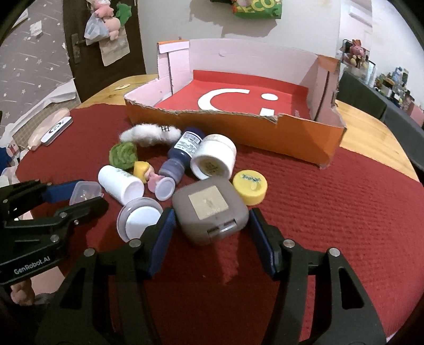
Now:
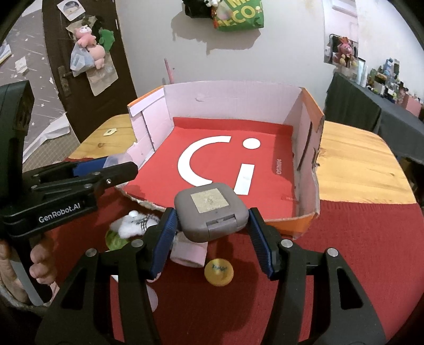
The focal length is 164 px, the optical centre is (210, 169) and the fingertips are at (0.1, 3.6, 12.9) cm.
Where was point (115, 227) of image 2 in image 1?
[126, 135]
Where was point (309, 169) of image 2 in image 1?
[328, 108]
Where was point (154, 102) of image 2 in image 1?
[179, 50]
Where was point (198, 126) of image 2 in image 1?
[217, 80]
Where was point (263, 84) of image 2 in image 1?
[283, 47]
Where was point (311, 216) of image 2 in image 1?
[341, 130]
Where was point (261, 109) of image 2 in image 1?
[279, 69]
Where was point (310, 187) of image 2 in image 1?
[332, 117]
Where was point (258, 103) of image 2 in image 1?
[277, 63]
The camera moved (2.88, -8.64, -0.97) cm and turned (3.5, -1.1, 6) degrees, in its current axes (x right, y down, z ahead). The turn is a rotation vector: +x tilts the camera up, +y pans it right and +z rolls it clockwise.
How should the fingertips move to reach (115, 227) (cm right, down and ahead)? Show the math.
Same point in image 1: (126, 135)
Lens distortion: too large to triangulate
Depth by eye ≈ 16.5 cm
Right of the camera ≈ -11.6 cm
Down from the camera ≈ 7.0 cm
Offset = (right, down, depth) − fingertips = (-11.6, 7.0, 16.5) − (0.1, 3.6, 12.9) = (-11.7, 3.4, 3.6) cm
Between the fingers? no
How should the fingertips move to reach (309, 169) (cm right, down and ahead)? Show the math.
Same point in image 1: (328, 108)
Lens distortion: too large to triangulate
Depth by eye ≈ 18.3 cm
Right of the camera ≈ 12.6 cm
Down from the camera ≈ 0.1 cm
Offset = (right, down, depth) − fingertips = (12.6, 0.1, 18.3) − (0.1, 3.6, 12.9) = (12.5, -3.5, 5.4) cm
Between the fingers? no
